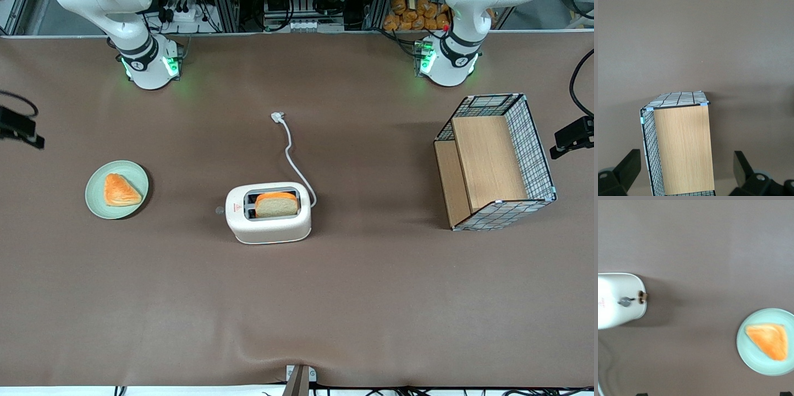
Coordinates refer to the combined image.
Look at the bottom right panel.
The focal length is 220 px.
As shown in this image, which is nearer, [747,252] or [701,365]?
[747,252]

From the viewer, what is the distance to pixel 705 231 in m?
0.630

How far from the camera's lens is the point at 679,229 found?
646 millimetres

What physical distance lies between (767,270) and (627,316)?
1.285 feet

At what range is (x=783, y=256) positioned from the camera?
58.6 cm

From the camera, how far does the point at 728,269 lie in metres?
0.625

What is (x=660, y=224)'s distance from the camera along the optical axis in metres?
0.657

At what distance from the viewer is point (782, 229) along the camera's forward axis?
57.9 cm

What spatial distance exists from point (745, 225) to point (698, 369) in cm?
44.7

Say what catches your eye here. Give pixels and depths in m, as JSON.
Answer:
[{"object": "toaster", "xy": [613, 311], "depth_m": 0.548}]

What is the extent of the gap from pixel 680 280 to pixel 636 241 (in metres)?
0.168

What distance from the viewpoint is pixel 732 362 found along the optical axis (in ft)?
2.147

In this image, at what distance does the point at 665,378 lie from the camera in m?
0.713

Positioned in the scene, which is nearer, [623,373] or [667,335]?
[667,335]

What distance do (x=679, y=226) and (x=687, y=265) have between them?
0.351ft

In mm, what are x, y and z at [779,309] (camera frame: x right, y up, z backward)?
(233, -32, -595)

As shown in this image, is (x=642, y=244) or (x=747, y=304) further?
(x=642, y=244)

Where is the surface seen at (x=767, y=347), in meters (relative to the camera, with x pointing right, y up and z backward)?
(0.199, -0.140, -0.593)
